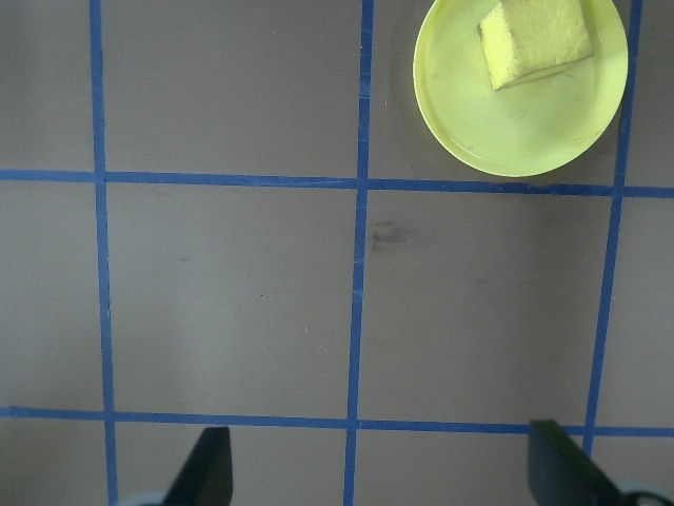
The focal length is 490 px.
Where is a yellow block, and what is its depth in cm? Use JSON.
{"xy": [532, 37], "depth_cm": 37.0}
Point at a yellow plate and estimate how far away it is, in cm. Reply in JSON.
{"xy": [528, 129], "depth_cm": 43.8}
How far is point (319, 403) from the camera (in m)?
0.48
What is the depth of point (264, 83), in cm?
43.7
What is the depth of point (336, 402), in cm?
48.5
